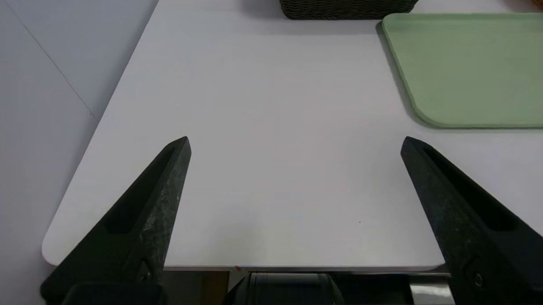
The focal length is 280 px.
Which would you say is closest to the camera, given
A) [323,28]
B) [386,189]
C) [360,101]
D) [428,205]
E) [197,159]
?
[428,205]

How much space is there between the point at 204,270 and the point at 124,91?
29.4 cm

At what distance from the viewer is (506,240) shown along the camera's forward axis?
0.071 meters

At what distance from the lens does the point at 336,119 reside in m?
0.383

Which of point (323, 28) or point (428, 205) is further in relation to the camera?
point (323, 28)

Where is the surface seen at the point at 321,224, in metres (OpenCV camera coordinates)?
(0.053, 0.076, 0.300)

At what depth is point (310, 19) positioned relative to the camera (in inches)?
20.64

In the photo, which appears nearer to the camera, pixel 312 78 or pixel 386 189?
pixel 386 189

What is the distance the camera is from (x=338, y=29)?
1.659 feet

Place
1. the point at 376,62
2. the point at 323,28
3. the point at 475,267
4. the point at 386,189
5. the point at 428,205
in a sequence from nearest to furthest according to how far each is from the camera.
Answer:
the point at 475,267
the point at 428,205
the point at 386,189
the point at 376,62
the point at 323,28

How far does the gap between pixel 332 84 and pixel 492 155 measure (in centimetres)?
22.4

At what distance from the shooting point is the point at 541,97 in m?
0.396

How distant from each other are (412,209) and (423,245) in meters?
0.039

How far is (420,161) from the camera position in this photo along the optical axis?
10.8 centimetres

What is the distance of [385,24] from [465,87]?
0.174 meters

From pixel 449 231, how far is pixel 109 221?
0.337ft

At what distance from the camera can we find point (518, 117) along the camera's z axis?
37.6 centimetres

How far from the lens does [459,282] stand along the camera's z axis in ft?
0.279

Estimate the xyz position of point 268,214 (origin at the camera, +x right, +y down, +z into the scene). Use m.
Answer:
(-0.003, 0.067, 0.307)

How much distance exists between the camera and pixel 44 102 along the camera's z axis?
29.9cm

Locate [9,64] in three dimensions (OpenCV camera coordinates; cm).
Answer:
(-24.1, -8.1, 25.8)

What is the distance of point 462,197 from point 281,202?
9.36 inches

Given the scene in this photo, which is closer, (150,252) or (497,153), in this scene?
(150,252)
